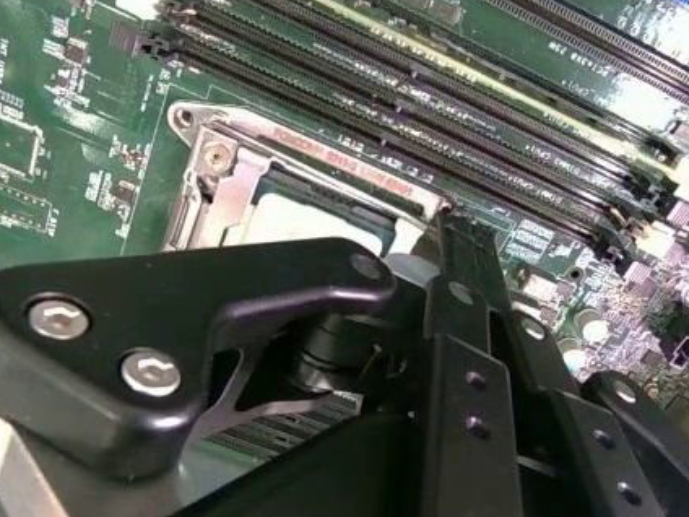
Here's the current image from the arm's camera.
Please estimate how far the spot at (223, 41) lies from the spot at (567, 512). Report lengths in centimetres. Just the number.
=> 14.5
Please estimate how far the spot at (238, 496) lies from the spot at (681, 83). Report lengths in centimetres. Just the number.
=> 15.6
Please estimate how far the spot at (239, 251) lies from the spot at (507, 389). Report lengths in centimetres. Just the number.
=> 4.6
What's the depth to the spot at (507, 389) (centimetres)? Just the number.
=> 9.1
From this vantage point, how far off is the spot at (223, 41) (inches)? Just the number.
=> 6.9
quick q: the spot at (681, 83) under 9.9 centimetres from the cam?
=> No
